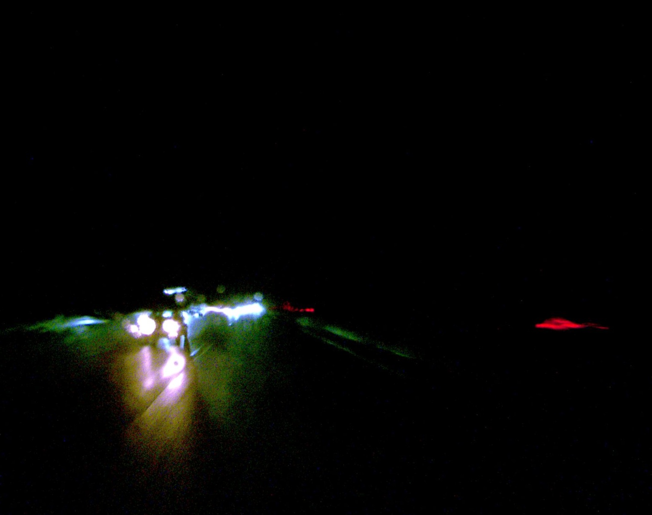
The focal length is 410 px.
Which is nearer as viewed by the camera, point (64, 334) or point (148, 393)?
point (148, 393)

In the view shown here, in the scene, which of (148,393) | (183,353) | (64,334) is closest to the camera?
(148,393)

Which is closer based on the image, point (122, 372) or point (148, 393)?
point (148, 393)

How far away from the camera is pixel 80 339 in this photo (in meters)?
20.3

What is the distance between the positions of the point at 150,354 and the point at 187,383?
5.96 m

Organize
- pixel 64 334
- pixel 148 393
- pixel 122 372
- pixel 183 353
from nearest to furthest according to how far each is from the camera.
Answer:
1. pixel 148 393
2. pixel 122 372
3. pixel 183 353
4. pixel 64 334

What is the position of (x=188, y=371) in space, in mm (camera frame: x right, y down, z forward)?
(-3482, 2882, 9872)

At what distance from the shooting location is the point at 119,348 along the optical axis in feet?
50.6

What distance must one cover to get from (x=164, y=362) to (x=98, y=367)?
73.4 inches

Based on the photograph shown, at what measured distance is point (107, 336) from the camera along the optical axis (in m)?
21.6

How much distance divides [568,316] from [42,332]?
50.2 m

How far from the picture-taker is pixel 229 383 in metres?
8.32

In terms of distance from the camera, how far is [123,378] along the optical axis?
8.78 m

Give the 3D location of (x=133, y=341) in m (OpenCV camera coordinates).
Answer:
(-9.38, 4.00, 18.55)

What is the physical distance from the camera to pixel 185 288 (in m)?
41.2

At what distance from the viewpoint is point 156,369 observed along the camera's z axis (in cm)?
1017

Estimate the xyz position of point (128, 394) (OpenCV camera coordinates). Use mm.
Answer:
(-3738, 2583, 7105)

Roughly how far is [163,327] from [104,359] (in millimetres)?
4844

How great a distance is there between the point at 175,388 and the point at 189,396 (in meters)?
0.96

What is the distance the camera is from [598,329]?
21.7 metres

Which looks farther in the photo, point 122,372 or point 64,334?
point 64,334

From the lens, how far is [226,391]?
7515mm

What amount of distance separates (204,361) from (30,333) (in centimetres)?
1986
